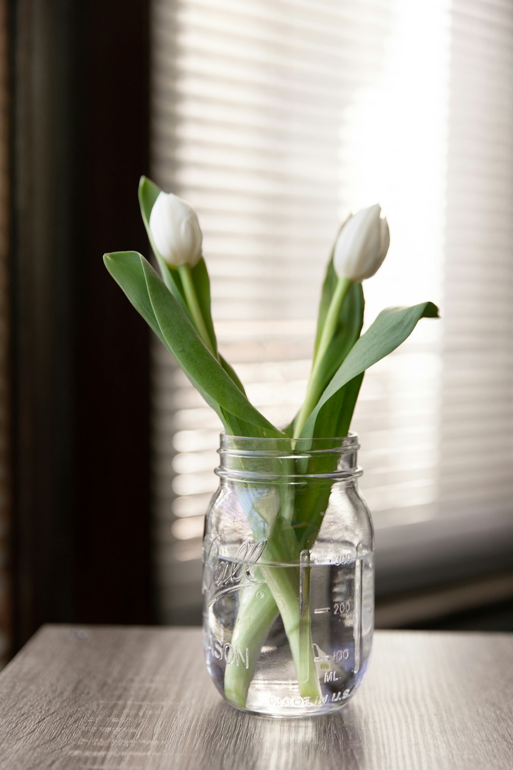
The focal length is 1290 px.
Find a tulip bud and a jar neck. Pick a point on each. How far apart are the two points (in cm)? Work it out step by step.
Tulip bud: pixel (361, 245), depth: about 59.0 cm
Jar neck: pixel (288, 458), depth: about 59.2 cm
Gap across the image: about 10.3 cm
Depth gap = 59.2 - 59.0 = 0.2 cm
Total distance = sqrt(gap across the image^2 + depth gap^2) = sqrt(10.3^2 + 0.2^2) = 10.3 cm
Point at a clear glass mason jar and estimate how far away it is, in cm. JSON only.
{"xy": [288, 577], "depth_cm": 58.7}
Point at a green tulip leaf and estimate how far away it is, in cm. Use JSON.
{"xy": [184, 341], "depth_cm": 58.9}
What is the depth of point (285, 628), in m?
0.586
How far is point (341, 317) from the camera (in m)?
0.621
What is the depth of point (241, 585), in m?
0.596
